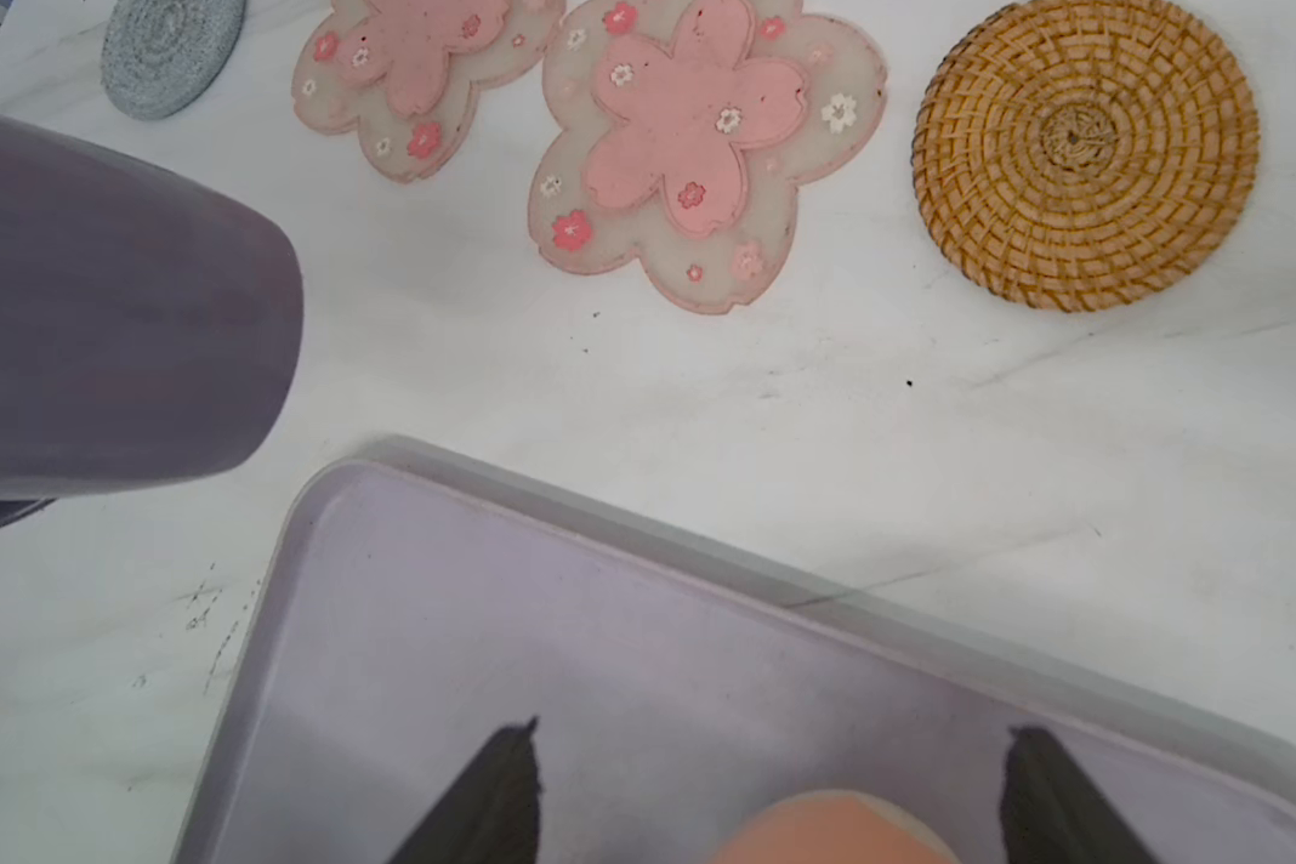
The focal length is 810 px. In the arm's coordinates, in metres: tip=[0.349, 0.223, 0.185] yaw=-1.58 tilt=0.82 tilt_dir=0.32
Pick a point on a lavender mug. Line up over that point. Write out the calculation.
Lavender mug: pixel (30, 312)
Going straight down, the gripper lands at: (949, 678)
Error right in the picture ≈ -0.167 m
Error up in the picture ≈ 0.072 m
Picture right, in the arm's axes = (cos(yaw), sin(yaw)) = (cos(-1.58), sin(-1.58)) = (-0.009, -1.000)
Picture up, in the arm's axes = (-sin(yaw), cos(yaw)) = (1.000, -0.009)
Move = error right * picture right + error up * picture up = -0.167 * (-0.009, -1.000) + 0.072 * (1.000, -0.009) = (0.074, 0.166) m
Target = tip + move = (0.349, 0.223) + (0.074, 0.166) = (0.423, 0.389) m
Distance to move = sqrt(0.074^2 + 0.166^2) = 0.182 m
Lined up already (within 0.02 m)? 0.182 >= 0.02, so no
